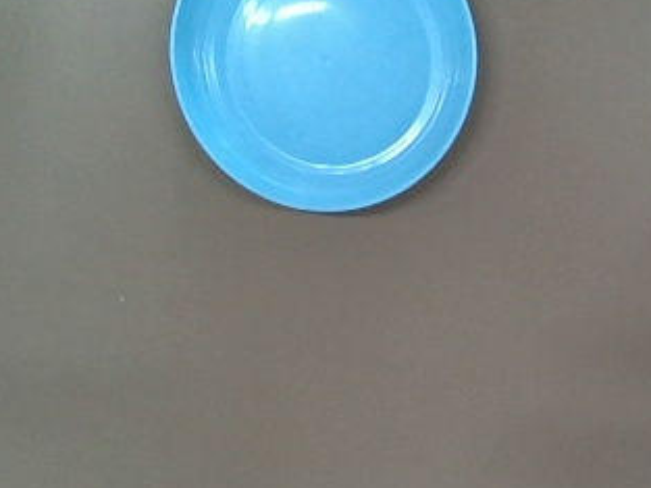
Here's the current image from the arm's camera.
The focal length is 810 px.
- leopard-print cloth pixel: no leopard-print cloth in this image
- pixel of the blue plate: 325,52
- the spot at 404,435 camera distance: 23.2 inches
- Euclidean the spot at 535,48–the spot at 404,171: 4.8 inches
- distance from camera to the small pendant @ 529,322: not in view
